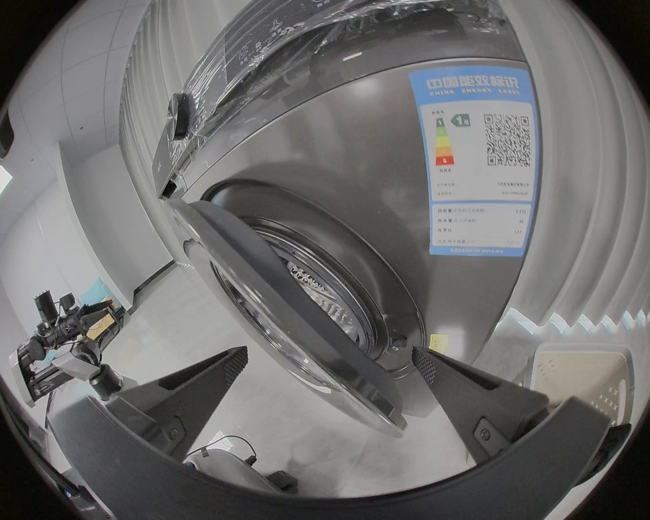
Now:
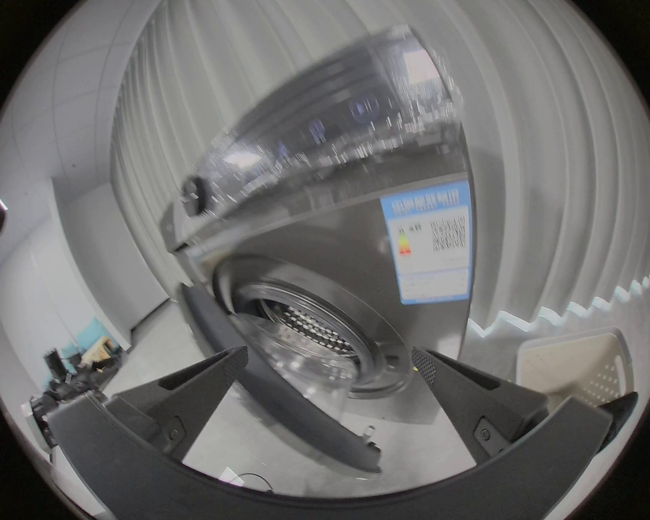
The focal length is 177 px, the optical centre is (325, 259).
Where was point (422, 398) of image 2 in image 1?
[422, 390]
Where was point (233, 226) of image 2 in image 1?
[213, 145]
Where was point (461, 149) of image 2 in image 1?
moved
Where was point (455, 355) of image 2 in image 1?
[480, 343]
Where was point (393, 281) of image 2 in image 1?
[421, 213]
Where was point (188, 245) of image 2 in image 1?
[175, 184]
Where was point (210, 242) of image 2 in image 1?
[192, 174]
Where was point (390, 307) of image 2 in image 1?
[409, 259]
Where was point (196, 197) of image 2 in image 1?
[179, 116]
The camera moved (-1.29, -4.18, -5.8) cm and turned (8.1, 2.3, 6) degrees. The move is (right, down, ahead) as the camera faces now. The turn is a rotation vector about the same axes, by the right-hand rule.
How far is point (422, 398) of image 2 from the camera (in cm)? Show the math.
In image 1: (422, 390)
Lens distortion: too large to triangulate
Depth ~ 27.3 cm
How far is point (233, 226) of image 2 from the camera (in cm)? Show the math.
In image 1: (213, 145)
Lens distortion: too large to triangulate
Depth ~ 21.0 cm
